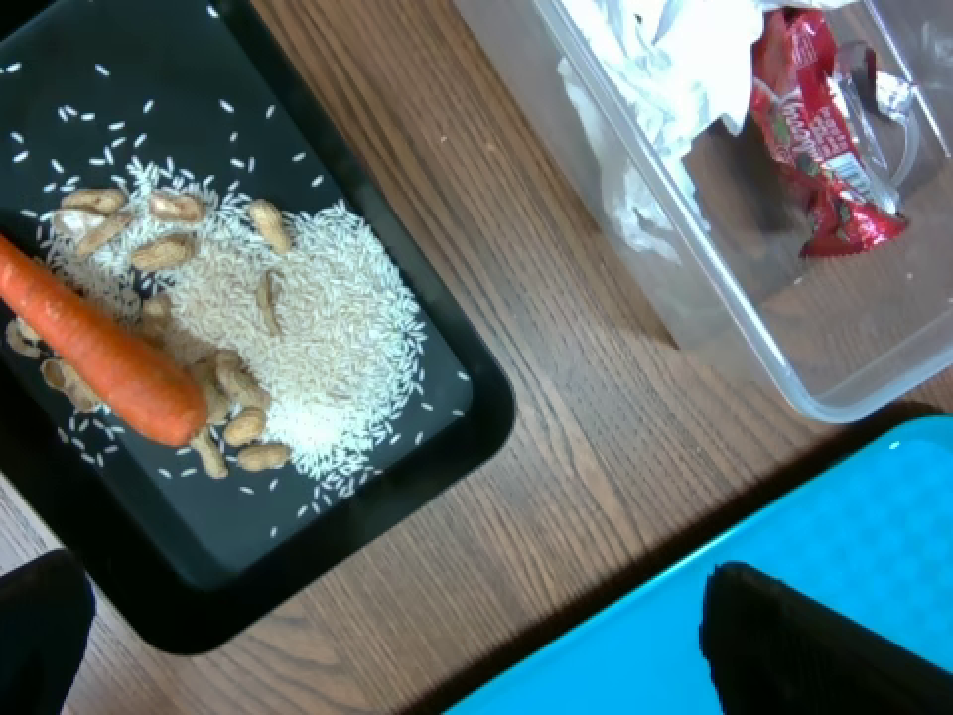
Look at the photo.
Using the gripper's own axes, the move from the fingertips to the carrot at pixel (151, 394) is 101mm left, 56mm down and 158mm forward.
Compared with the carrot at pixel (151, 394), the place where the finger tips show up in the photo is lower.
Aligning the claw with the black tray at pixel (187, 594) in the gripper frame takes 101mm left and 162mm down.
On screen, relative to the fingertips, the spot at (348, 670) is lower.
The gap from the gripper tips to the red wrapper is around 259mm.
